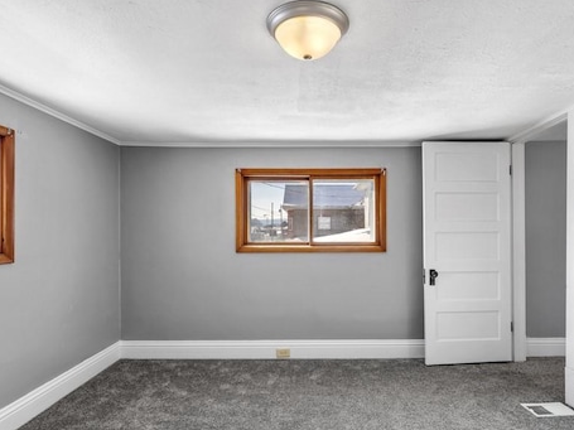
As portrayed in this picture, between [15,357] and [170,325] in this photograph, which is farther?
[170,325]

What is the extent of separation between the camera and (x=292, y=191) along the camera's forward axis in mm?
4206

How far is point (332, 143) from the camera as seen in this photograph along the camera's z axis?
3.99 m

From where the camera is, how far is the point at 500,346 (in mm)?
3634

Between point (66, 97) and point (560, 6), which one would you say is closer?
point (560, 6)

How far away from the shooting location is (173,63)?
2153 mm

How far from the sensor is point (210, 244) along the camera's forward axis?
4098mm

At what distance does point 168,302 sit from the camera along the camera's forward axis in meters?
4.09

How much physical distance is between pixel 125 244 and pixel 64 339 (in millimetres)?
1192

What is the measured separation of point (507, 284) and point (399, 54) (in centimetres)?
279

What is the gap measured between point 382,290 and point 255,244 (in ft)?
4.79

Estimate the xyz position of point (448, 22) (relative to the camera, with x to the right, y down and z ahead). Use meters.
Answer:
(0.70, -0.83, 1.66)

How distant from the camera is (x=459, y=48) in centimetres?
190

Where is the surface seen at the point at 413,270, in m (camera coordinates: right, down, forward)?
(1.35, 0.60, 3.97)

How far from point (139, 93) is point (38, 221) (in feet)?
4.17

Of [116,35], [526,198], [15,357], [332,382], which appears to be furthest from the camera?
[526,198]

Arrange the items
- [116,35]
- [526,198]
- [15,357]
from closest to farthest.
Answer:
[116,35] < [15,357] < [526,198]

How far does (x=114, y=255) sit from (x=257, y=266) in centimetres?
148

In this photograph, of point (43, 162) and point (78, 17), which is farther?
point (43, 162)

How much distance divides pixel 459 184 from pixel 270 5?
2832mm

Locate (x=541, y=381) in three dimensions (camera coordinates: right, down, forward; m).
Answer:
(2.24, 1.46, 3.14)

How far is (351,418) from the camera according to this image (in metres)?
2.61

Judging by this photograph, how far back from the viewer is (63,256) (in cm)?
327
